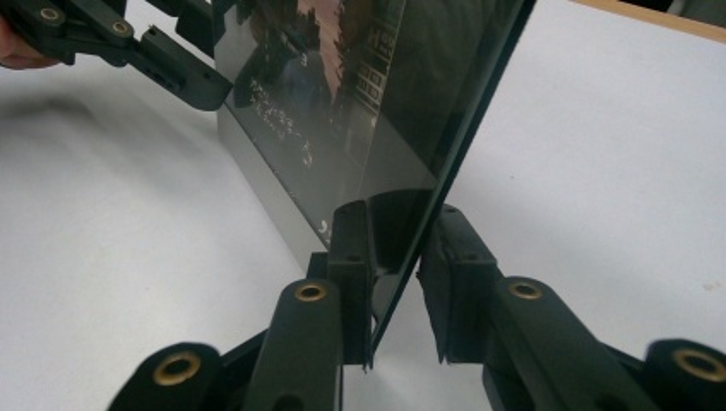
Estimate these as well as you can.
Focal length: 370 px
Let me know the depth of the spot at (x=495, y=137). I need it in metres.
About 0.219 m from the camera.
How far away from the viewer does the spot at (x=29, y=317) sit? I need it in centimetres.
Looks like 14.8 cm.
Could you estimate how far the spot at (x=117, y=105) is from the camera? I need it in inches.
Approximately 9.5 in.
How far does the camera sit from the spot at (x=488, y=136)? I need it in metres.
Estimated at 0.221 m.
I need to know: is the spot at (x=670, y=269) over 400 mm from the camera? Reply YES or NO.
NO
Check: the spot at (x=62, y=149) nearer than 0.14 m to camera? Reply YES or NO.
NO
